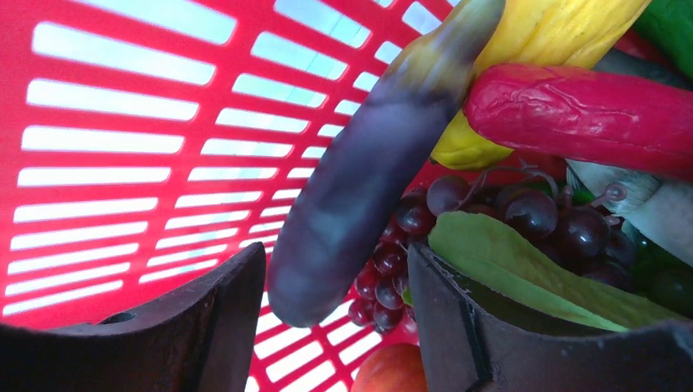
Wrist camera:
* **estimated depth of the eggplant located at (x=368, y=172):** 144 mm
* **Euclidean the basket located at (x=106, y=139)–point (x=224, y=185):** 54 mm
* **the basket located at (x=106, y=139) depth from viewpoint:** 106 mm
* **point (x=180, y=121) depth from viewpoint:** 115 mm
